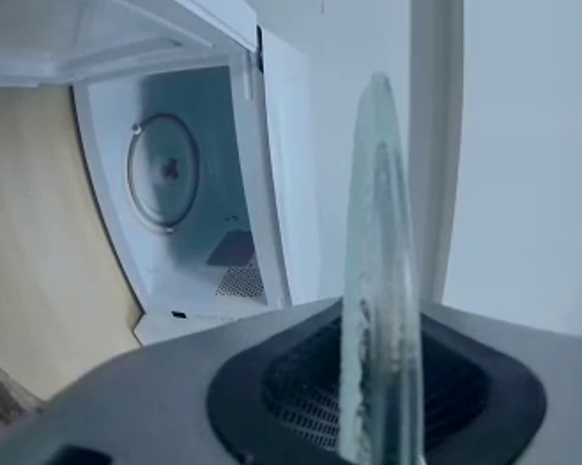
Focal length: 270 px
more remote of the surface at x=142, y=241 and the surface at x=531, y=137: surface at x=531, y=137
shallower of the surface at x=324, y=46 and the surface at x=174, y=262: surface at x=174, y=262
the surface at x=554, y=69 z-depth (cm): 53.0
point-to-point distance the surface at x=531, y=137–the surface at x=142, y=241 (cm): 115.9
